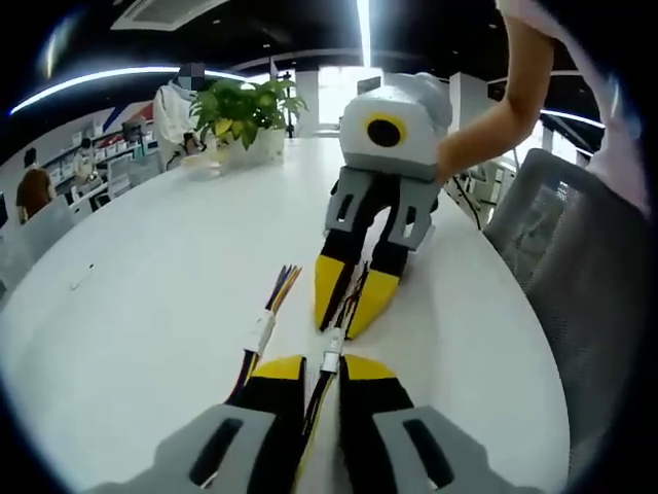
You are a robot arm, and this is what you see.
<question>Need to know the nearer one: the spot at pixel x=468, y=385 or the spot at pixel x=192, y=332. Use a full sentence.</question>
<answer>Of the two, the spot at pixel x=468, y=385 and the spot at pixel x=192, y=332, the one nearest the camera is the spot at pixel x=468, y=385.</answer>
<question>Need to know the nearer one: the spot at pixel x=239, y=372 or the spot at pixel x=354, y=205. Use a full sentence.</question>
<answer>Of the two, the spot at pixel x=239, y=372 and the spot at pixel x=354, y=205, the one nearest the camera is the spot at pixel x=239, y=372.</answer>
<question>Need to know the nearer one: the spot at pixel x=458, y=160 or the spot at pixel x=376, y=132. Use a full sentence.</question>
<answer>Of the two, the spot at pixel x=458, y=160 and the spot at pixel x=376, y=132, the one nearest the camera is the spot at pixel x=376, y=132.</answer>
